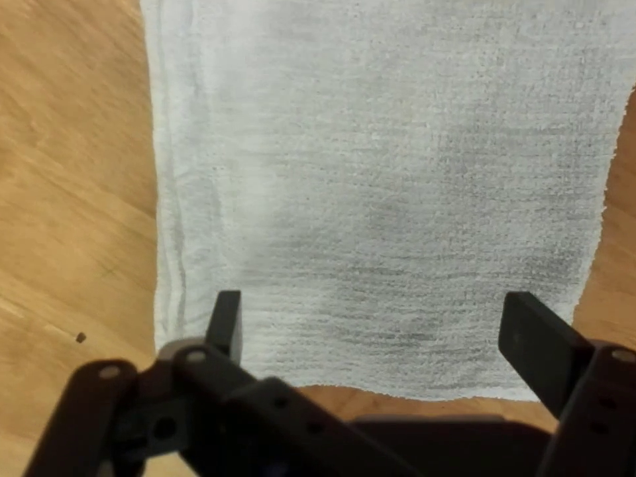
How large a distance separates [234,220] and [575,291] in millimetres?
164

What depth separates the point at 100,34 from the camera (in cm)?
20.4

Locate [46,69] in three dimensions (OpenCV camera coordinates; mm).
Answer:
(-119, -74, 205)

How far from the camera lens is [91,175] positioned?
0.22 m

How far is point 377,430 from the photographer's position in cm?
9.3

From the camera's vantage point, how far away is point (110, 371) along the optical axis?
0.335 ft

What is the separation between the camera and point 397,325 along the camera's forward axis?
0.784 ft

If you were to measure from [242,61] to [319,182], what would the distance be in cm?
6.2

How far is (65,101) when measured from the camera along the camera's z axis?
0.21 meters

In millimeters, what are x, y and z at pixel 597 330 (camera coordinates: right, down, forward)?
(148, 49, 270)

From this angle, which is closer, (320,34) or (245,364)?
(320,34)

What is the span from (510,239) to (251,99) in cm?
13.3

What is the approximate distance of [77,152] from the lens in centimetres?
21.6

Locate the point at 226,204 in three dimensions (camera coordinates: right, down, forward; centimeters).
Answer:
(-4.2, -1.6, 22.1)

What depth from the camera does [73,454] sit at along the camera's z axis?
0.08 m

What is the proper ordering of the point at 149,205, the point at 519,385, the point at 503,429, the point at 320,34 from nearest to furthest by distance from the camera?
the point at 503,429 → the point at 320,34 → the point at 149,205 → the point at 519,385

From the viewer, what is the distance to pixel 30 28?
0.20 metres

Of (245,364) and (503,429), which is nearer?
(503,429)

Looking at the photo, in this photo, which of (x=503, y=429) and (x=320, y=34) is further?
(x=320, y=34)

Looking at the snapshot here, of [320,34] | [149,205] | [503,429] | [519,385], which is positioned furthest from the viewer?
[519,385]

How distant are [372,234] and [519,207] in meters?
0.07

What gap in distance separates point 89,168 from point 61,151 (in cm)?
1.4

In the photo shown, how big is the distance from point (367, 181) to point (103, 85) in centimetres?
12.5
